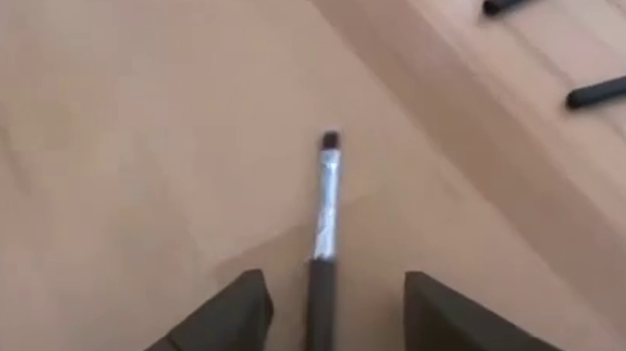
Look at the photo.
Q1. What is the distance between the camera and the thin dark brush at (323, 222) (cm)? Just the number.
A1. 10.3

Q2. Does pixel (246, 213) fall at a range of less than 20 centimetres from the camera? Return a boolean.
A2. true

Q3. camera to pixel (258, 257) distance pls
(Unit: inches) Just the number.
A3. 3.9

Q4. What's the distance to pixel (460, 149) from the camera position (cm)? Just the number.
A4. 11.6

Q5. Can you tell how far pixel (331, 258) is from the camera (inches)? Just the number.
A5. 3.9

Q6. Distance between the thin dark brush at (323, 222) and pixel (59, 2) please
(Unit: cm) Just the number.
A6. 8.6

